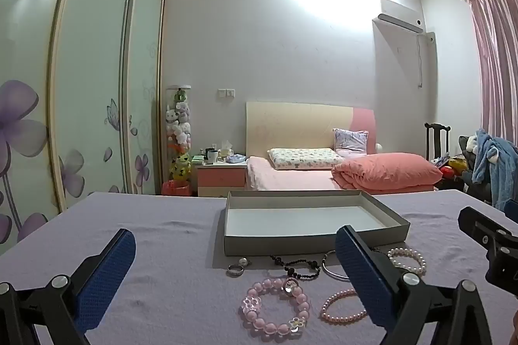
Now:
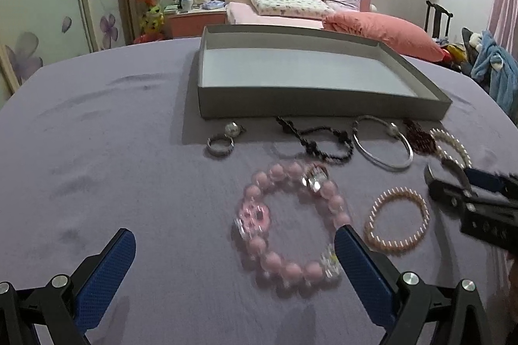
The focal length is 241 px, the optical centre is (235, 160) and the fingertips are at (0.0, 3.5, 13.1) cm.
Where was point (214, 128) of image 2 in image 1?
[232, 260]
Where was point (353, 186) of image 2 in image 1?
[316, 291]
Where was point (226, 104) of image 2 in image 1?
[241, 247]
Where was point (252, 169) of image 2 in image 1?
[253, 282]
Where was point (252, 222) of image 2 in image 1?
[250, 304]
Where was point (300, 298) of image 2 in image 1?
[275, 342]
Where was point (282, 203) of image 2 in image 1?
[269, 300]
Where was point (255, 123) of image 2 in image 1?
[258, 259]
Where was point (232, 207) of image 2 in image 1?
[240, 300]
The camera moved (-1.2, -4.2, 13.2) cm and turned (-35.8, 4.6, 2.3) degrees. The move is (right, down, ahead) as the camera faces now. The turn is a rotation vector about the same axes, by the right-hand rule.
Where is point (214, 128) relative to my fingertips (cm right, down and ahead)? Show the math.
Match in image 1: (232, 260)
Lens distortion: too large to triangulate
Estimated depth ≈ 20.9 cm
Right of the camera = (x - centre x) × depth / focal length = (214 - 235) × 20.9 / 241 = -1.8 cm
Down from the camera = (y - centre y) × depth / focal length = (128 - 160) × 20.9 / 241 = -2.8 cm
From the fingertips = (right, down, depth) - fingertips = (-1.8, -2.8, 20.9) - (0.0, 3.5, 13.1) = (-1.8, -6.3, 7.8) cm
Between the fingers? no
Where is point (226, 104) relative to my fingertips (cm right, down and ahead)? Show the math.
Match in image 1: (241, 247)
Lens distortion: too large to triangulate
Estimated depth ≈ 20.7 cm
Right of the camera = (x - centre x) × depth / focal length = (226 - 235) × 20.7 / 241 = -0.8 cm
Down from the camera = (y - centre y) × depth / focal length = (104 - 160) × 20.7 / 241 = -4.8 cm
From the fingertips = (right, down, depth) - fingertips = (-0.8, -4.8, 20.7) - (0.0, 3.5, 13.1) = (-0.8, -8.3, 7.6) cm
Between the fingers? no
